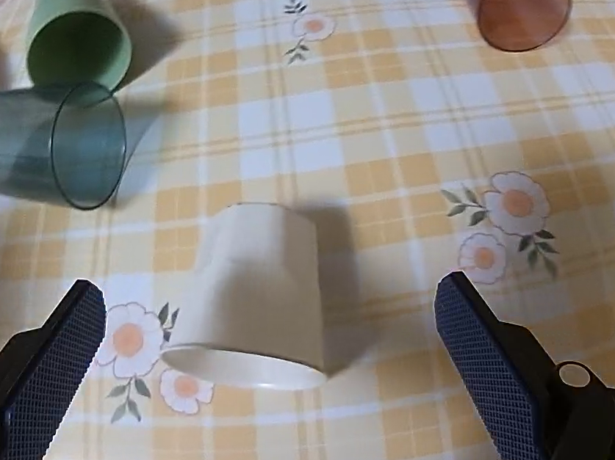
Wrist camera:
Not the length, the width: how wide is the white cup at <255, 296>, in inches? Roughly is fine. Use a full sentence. A gripper closing on the white cup at <255, 296> needs an opening of about 2 in.
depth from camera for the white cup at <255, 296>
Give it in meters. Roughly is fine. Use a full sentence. Seen from the camera, the white cup at <255, 296> lies at a depth of 0.16 m.
